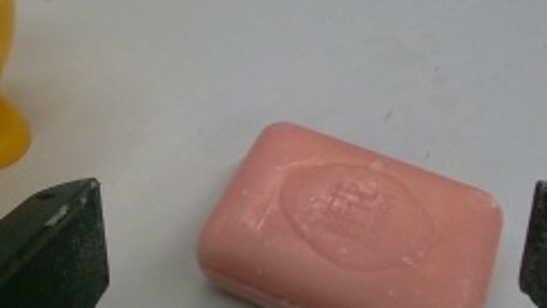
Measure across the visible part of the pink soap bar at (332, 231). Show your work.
True size: about 7.4 cm
Opposite edges: (230, 185), (484, 299)
Size in the image = sqrt((484 - 230)^2 + (299 - 185)^2) = 278 px
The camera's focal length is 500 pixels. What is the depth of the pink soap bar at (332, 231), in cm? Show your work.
Depth = focal length * true size / size in the image = 500 * 7.4 / 278 = 13.3 cm
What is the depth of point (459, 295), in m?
0.126
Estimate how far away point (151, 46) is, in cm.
21.3
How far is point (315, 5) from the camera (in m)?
0.231
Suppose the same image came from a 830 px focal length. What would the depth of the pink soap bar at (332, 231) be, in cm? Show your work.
Depth = focal length * true size / size in the image = 830 * 7.4 / 278 = 22.1 cm
